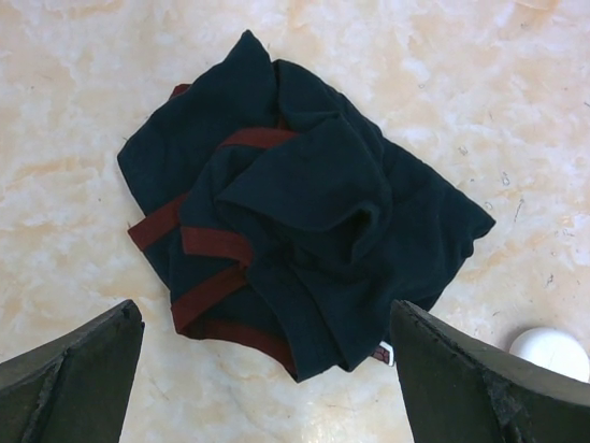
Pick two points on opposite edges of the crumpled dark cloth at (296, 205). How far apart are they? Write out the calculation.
Real size ≈ 19.7 cm
Edges: (189, 337), (367, 119)
Size in the image = √((367 − 189)² + (337 − 119)²) = 281 px
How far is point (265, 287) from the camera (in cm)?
27.2
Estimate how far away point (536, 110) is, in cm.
32.5
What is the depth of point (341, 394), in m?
0.297
